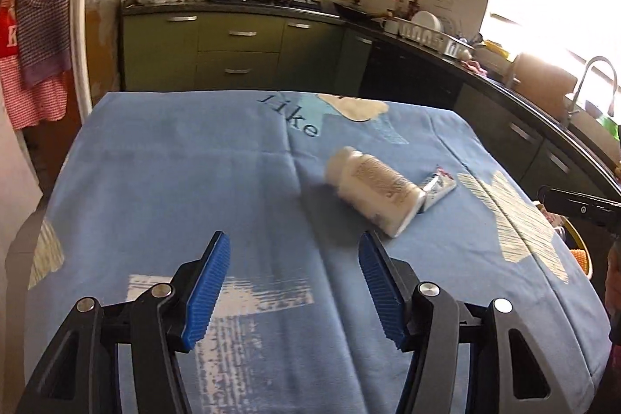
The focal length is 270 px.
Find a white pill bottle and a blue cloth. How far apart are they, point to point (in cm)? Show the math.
White pill bottle: at (389, 200), depth ≈ 19.4 cm
Blue cloth: at (294, 366), depth ≈ 12.1 cm
Offset across the image ≈ 11.3 cm
Depth offset = 19.4 - 12.1 = 7.3 cm
Straight-line distance = sqrt(offset across the image^2 + depth offset^2) = sqrt(11.3^2 + 7.3^2) = 13.5 cm
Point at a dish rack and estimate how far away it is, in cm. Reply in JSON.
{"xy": [428, 37], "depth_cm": 117.9}
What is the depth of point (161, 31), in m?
1.099
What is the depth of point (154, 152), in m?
0.240
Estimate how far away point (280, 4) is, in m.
1.395
